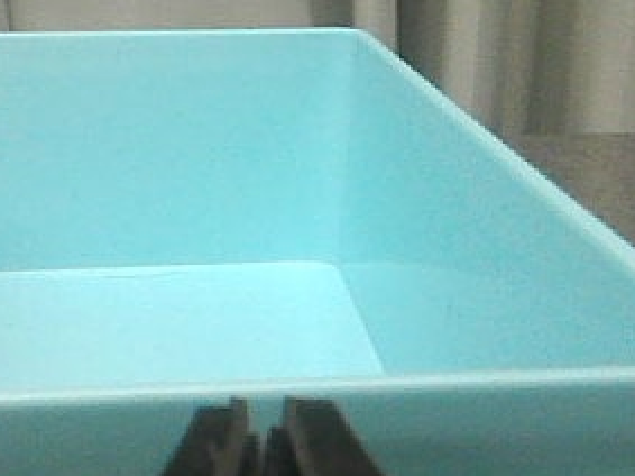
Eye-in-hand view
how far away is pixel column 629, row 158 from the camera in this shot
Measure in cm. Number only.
64.5
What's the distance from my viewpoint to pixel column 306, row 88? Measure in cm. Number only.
44.0
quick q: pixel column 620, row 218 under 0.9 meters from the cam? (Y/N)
Y
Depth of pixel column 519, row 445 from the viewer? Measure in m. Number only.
0.150
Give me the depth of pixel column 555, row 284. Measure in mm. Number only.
223
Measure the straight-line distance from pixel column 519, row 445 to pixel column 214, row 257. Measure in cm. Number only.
31.7
